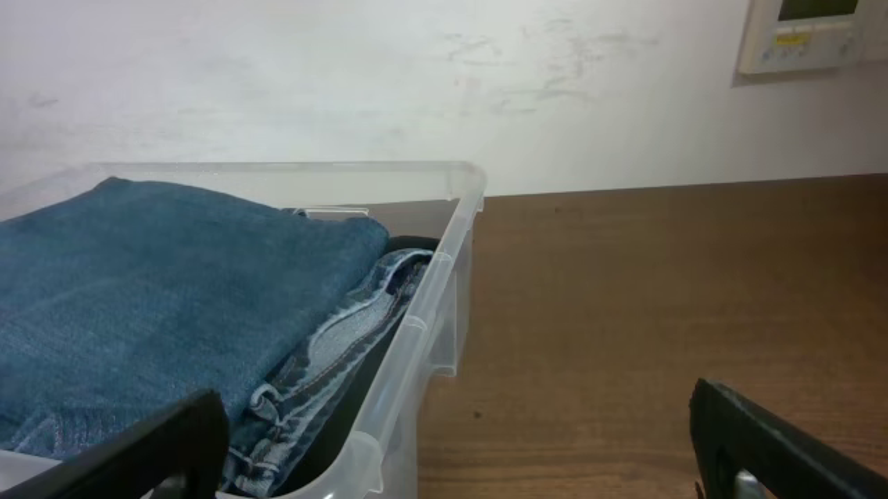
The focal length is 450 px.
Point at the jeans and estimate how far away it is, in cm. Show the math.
Position in the image: (294, 401)
Endpoints: (297, 348), (347, 384)
Apparent span = sqrt((347 - 297)**2 + (384 - 348)**2) = 62 px
Actual span ~ 2.9 cm
Depth = focal length * actual span / apparent span = 450 * 2.9 / 62 = 21.0 cm
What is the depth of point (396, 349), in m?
0.165
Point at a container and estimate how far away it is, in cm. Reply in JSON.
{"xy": [285, 186], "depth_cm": 39.9}
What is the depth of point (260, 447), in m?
0.191
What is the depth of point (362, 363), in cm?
22.2
